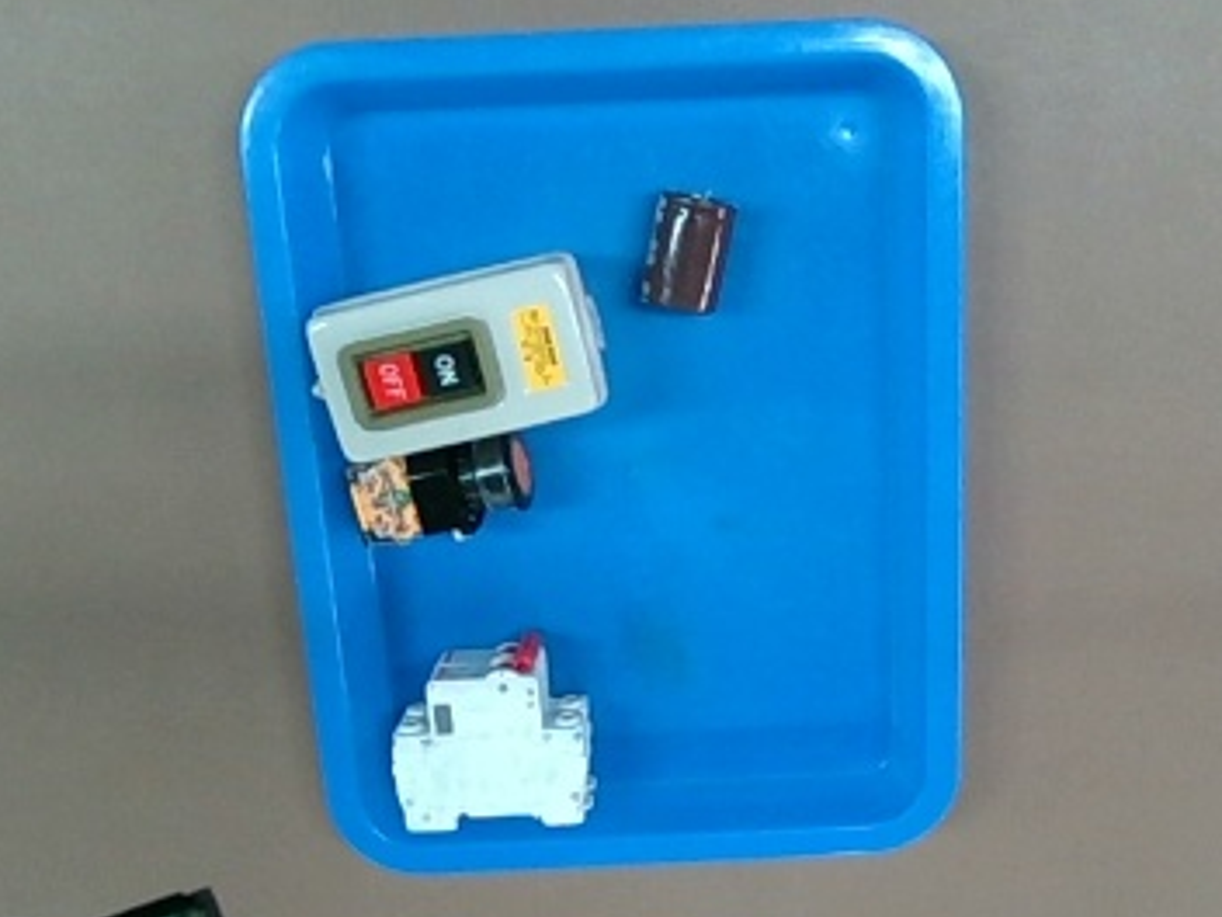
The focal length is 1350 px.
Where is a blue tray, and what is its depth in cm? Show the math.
Position in the image: (734, 560)
Edges: (597, 31), (635, 864)
Size in the image = √((635 − 597)² + (864 − 31)²) = 834 px
True size ≈ 33.2 cm
Distance from the camera = focal length × true size ÷ size in the image = 1350 × 33.2 ÷ 834 = 53.7 cm
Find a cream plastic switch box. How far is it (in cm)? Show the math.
Position in the image: (463, 356)
Edges: (317, 389), (598, 328)
Size in the image = √((598 − 317)² + (389 − 328)²) = 288 px
True size ≈ 10.4 cm
Distance from the camera = focal length × true size ÷ size in the image = 1350 × 10.4 ÷ 288 = 48.8 cm
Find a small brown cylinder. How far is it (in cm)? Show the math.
Position in the image: (685, 265)
Edges: (675, 311), (700, 195)
Size in the image = √((700 − 675)² + (311 − 195)²) = 119 px
True size ≈ 4.4 cm
Distance from the camera = focal length × true size ÷ size in the image = 1350 × 4.4 ÷ 119 = 49.9 cm
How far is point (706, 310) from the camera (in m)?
0.516
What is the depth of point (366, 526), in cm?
52.6
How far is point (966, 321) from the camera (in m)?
0.538
